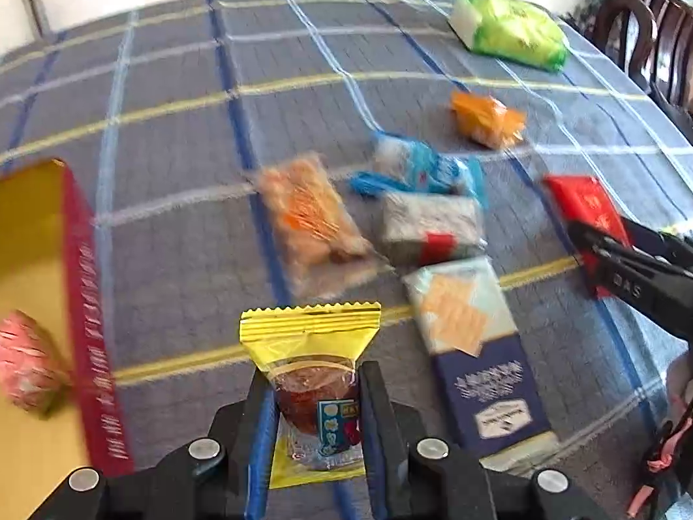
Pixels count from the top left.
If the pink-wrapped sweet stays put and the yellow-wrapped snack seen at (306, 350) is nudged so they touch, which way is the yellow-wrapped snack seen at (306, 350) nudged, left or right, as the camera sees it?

left

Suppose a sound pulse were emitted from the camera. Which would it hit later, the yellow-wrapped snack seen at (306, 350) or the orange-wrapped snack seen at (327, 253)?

the orange-wrapped snack

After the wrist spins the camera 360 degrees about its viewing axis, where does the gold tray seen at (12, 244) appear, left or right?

left

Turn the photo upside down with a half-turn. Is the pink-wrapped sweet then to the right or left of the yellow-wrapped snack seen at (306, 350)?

right

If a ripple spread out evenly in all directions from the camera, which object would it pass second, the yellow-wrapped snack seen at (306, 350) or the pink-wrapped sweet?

the pink-wrapped sweet

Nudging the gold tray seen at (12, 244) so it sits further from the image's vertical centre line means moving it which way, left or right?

left

